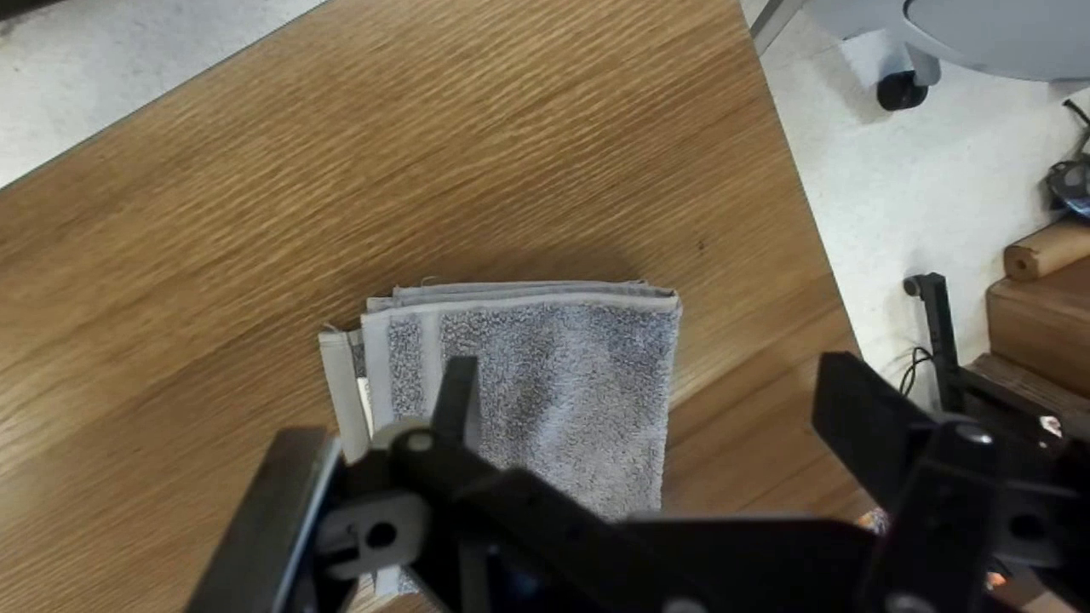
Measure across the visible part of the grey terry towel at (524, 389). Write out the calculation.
Real size ≈ 16.3 cm
Endpoints: (367, 373), (668, 405)
Size in pixels = √((668 − 367)² + (405 − 373)²) = 303 px
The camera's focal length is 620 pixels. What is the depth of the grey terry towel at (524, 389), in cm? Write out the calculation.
Distance = focal length × real size / size in pixels = 620 × 16.3 / 303 = 33.4 cm
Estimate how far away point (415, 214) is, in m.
0.311
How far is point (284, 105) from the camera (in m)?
0.282
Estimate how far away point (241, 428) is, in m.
0.327
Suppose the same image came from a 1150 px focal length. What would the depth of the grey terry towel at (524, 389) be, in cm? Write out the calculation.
Distance = focal length × real size / size in pixels = 1150 × 16.3 / 303 = 61.9 cm
